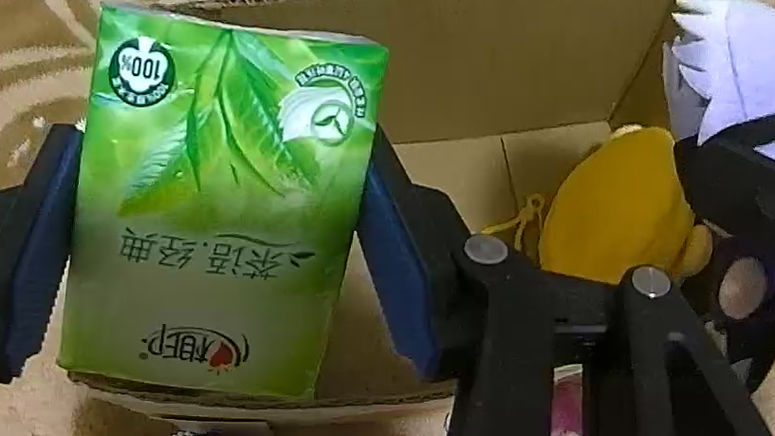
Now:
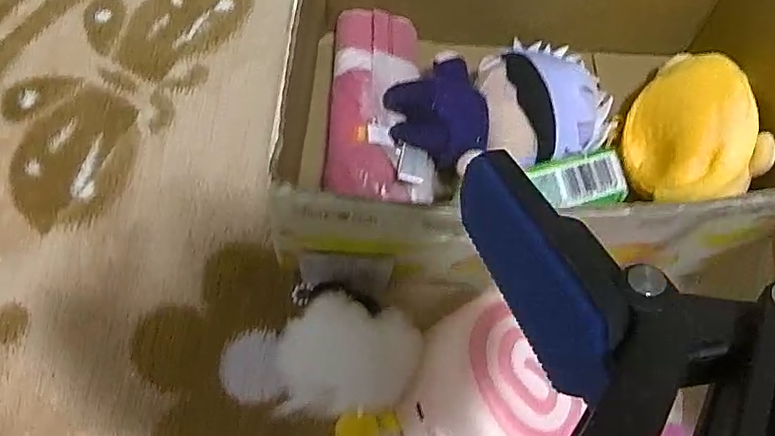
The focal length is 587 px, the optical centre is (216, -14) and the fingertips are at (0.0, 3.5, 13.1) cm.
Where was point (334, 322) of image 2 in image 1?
out of view
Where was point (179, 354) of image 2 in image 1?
out of view
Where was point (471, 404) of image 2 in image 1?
out of view
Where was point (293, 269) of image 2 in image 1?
[167, 421]
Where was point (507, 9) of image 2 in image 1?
[393, 104]
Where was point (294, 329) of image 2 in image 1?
out of view
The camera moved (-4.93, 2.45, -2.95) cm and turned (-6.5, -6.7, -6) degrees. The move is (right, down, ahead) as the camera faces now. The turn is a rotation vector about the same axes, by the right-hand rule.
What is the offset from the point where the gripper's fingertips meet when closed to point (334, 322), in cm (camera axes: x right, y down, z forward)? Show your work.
Match in image 1: out of view, so can't triangulate
Estimated depth ≈ 19.3 cm
Right of the camera ≈ 4.5 cm
Down from the camera ≈ 12.7 cm
Offset = (right, down, depth) - fingertips = (4.5, 12.7, 19.3) - (0.0, 3.5, 13.1) = (4.5, 9.2, 6.2) cm
Would the fingertips close on that exact spot? no
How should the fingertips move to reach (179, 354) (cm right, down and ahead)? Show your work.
Match in image 1: out of view, so can't triangulate
Estimated depth ≈ 22.4 cm
Right of the camera ≈ -1.6 cm
Down from the camera ≈ 16.4 cm
Offset = (right, down, depth) - fingertips = (-1.6, 16.4, 22.4) - (0.0, 3.5, 13.1) = (-1.6, 12.9, 9.3) cm
Would the fingertips close on that exact spot? no
